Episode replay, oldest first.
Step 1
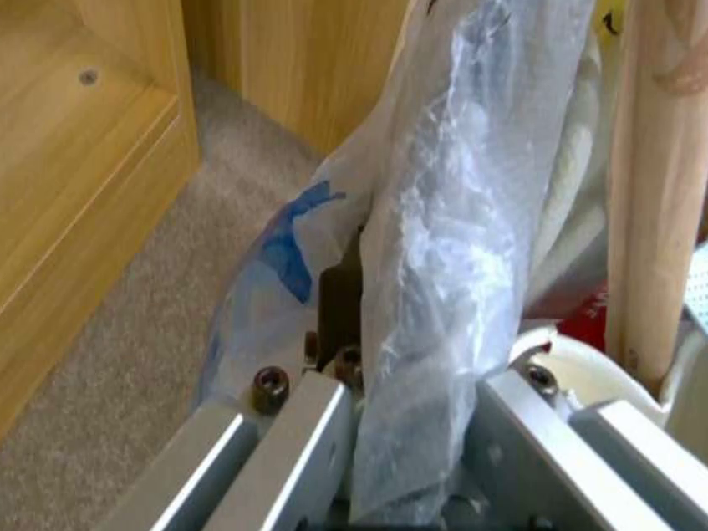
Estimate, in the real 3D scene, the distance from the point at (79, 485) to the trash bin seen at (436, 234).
34.7 cm

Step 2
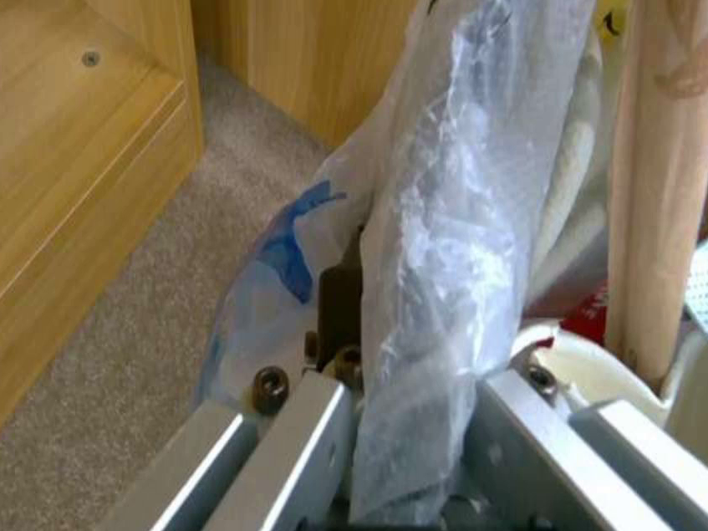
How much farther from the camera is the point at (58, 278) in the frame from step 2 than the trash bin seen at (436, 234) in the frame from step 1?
20.2 cm

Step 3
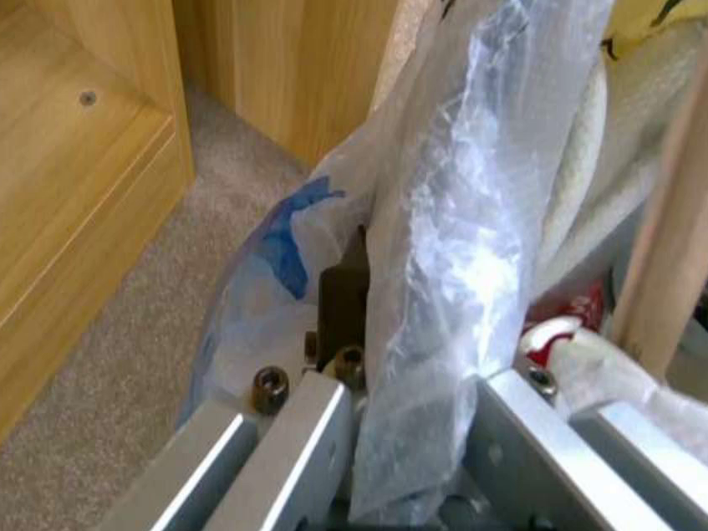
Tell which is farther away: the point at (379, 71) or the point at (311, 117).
The point at (311, 117)

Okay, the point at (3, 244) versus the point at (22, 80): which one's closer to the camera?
The point at (3, 244)

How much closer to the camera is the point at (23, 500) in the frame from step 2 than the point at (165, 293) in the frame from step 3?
11.2 cm

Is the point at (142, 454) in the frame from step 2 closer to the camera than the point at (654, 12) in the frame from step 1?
Nope

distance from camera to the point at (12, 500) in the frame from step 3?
31.0 cm

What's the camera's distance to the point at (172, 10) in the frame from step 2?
31.0 cm

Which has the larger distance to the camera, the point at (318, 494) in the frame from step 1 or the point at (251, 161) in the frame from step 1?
The point at (251, 161) in the frame from step 1

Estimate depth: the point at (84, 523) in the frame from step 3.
31.7 cm

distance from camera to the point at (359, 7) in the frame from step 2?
36.0 cm

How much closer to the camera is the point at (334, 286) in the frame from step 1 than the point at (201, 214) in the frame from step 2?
27.9 cm

